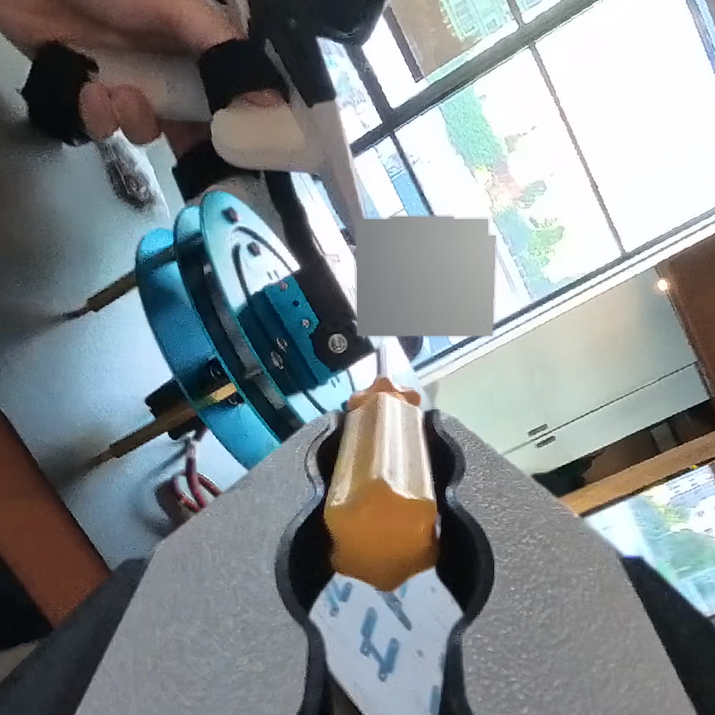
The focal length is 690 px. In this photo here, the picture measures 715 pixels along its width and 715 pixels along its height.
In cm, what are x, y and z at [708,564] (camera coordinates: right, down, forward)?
(207.0, 122.6, 374.2)

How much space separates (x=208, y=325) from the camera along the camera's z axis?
0.767 ft

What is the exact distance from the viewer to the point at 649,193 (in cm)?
362.1

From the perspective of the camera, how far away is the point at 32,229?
300mm

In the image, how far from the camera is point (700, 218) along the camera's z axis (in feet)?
11.659

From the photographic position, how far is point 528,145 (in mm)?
3728

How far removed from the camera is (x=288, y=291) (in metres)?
0.265

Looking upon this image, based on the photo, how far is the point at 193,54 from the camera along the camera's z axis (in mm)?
342

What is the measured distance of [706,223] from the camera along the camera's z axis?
338.0 centimetres

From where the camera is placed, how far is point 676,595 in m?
0.081
